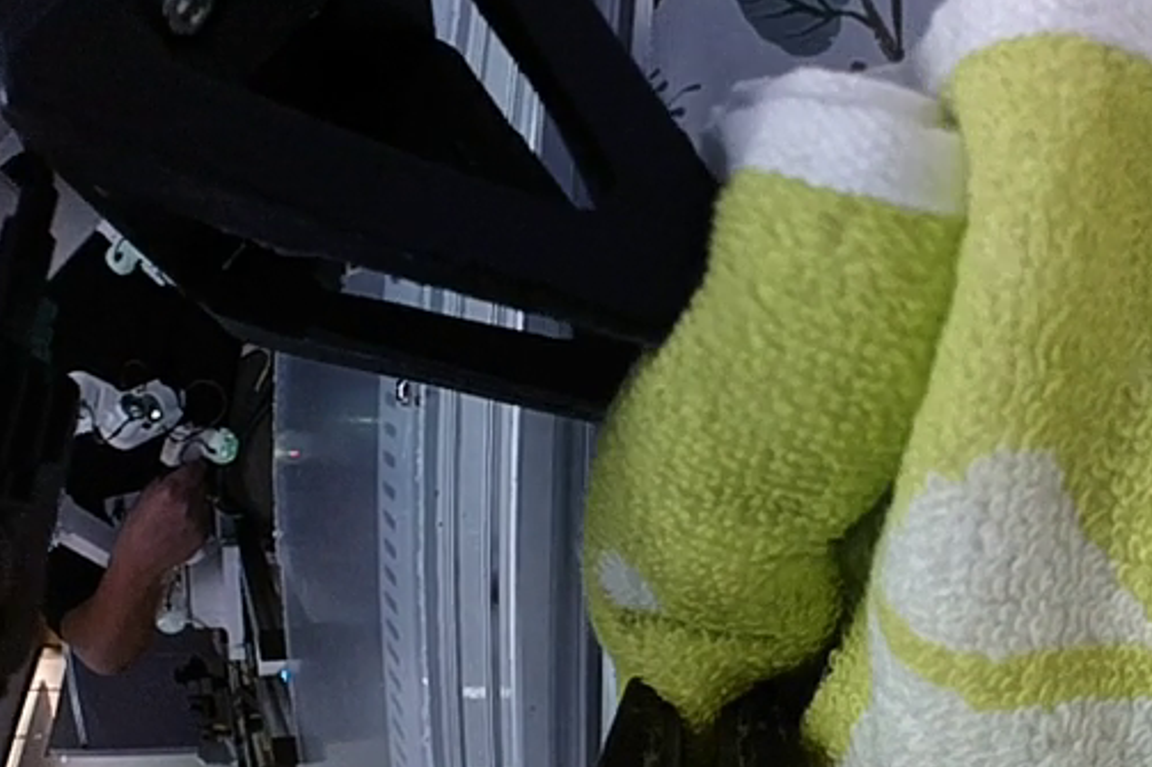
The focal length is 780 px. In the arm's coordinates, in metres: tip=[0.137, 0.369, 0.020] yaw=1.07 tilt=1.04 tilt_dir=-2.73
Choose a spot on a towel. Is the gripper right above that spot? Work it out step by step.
Towel: at (1027, 408)
Spot straight below the gripper: (787, 677)
Error right in the picture ~ 0.048 m
Error up in the picture ~ 0.039 m
Picture right, in the arm's axes = (cos(yaw), sin(yaw)) = (cos(1.07), sin(1.07)) = (0.480, 0.877)
Picture up, in the arm's axes = (-sin(yaw), cos(yaw)) = (-0.877, 0.480)
Move = error right * picture right + error up * picture up = 0.048 * (0.480, 0.877) + 0.039 * (-0.877, 0.480) = (-0.011, 0.061) m
Target = tip + move = (0.137, 0.369) + (-0.011, 0.061) = (0.126, 0.430) m
Length of the move = sqrt((-0.011)**2 + 0.061**2) = 0.062 m
Lined up (within 0.02 m)? 0.062 >= 0.02, so no
